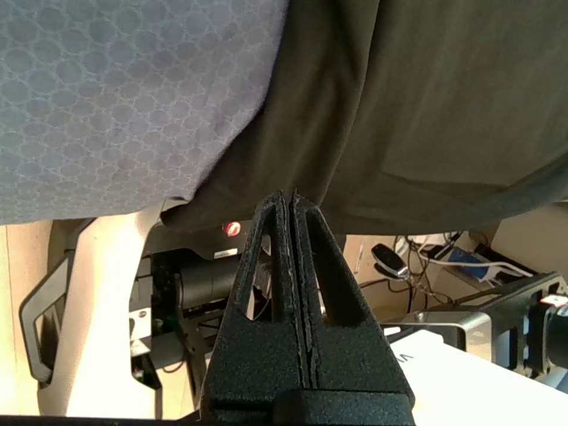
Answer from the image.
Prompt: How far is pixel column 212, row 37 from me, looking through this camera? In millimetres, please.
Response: Approximately 126 mm

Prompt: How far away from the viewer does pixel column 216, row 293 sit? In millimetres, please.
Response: Approximately 612 mm

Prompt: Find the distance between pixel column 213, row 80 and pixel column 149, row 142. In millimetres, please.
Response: Approximately 33 mm

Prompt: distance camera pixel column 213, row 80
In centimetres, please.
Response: Approximately 13.7 cm

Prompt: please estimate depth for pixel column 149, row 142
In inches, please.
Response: Approximately 5.6 in

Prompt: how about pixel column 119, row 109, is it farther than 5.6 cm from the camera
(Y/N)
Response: Y

